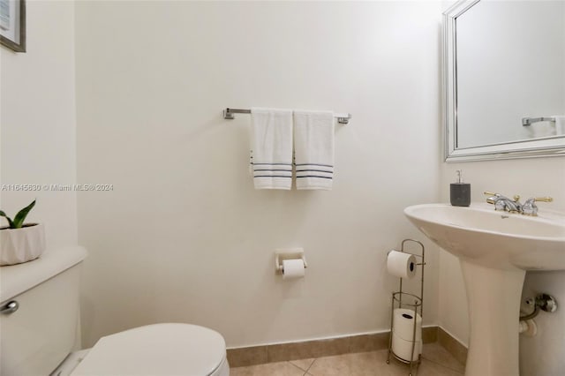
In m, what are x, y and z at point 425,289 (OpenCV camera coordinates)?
(0.84, 0.59, 1.41)

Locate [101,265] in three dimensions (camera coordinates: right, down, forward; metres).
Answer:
(-0.84, 0.36, 1.12)

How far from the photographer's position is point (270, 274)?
4.09ft

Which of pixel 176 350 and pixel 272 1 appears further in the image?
pixel 272 1

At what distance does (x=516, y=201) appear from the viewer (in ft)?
2.96

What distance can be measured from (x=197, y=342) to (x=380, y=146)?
1.24m

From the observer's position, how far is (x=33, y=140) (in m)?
0.88

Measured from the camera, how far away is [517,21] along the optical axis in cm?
104

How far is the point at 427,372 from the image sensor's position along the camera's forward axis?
1189mm

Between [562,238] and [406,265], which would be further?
[406,265]

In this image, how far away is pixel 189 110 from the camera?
1154 millimetres

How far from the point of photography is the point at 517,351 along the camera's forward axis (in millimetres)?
850

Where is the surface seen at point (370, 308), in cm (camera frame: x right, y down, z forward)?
(49, 68, 134)

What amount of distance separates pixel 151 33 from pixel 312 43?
30.8 inches

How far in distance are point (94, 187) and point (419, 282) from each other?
177 cm

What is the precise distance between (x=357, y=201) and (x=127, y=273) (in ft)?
3.96

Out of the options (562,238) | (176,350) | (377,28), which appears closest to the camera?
(562,238)

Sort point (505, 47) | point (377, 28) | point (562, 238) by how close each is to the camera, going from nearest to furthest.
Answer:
1. point (562, 238)
2. point (505, 47)
3. point (377, 28)

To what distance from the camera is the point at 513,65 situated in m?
1.05

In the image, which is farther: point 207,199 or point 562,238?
point 207,199

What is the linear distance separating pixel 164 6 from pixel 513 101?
1.64m

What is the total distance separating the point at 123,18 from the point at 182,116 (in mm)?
504

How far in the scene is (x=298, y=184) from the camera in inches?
45.7
